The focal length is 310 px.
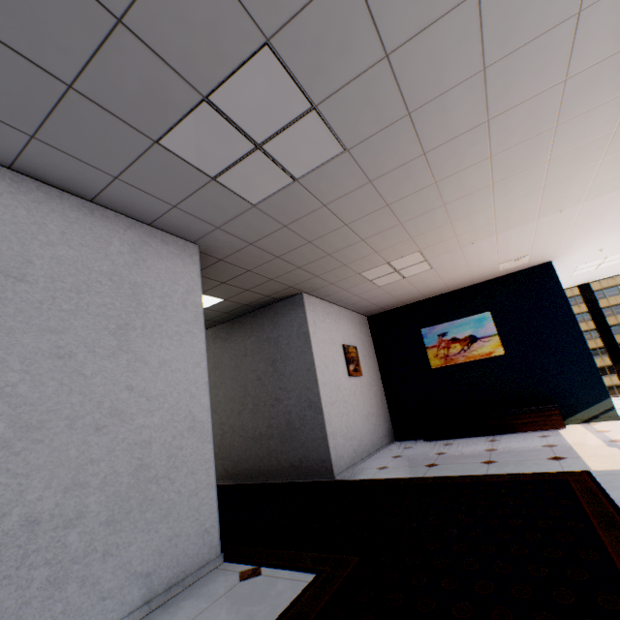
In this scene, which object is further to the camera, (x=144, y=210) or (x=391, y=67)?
(x=144, y=210)

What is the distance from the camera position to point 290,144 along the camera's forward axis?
2.34 meters

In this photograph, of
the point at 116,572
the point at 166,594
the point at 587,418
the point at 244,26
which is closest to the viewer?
the point at 244,26

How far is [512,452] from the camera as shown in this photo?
4.38 m

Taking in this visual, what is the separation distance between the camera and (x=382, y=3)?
1.59 m

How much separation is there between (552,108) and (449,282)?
414 centimetres

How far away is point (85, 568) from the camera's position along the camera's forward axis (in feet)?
6.13

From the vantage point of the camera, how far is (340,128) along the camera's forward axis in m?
2.28

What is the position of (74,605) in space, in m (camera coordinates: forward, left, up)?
(1.78, 1.35, -1.70)

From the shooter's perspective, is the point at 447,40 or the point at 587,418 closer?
the point at 447,40

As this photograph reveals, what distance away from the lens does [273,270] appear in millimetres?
4406

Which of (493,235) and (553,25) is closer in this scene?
(553,25)

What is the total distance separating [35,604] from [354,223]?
12.3ft

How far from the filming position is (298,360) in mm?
5266

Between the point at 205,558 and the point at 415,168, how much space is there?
377 centimetres

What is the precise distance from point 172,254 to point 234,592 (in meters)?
2.82

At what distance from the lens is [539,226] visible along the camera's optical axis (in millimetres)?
4488

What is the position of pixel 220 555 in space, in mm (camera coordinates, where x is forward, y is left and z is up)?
(2594, 750, -2055)

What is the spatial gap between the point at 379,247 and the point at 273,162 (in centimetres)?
220

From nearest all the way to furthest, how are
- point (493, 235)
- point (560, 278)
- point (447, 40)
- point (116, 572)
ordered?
point (447, 40)
point (116, 572)
point (493, 235)
point (560, 278)

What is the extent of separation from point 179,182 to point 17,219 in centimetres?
109

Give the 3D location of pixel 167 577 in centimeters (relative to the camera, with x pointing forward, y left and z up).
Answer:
(222, 102, -192)

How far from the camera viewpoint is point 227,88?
1.87 meters
